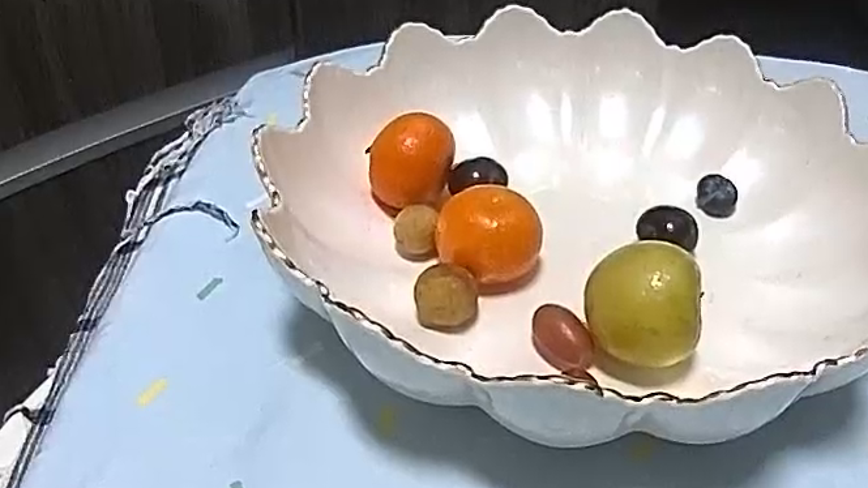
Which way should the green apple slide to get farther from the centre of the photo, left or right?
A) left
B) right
B) right
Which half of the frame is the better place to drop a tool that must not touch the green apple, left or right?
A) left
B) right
A) left
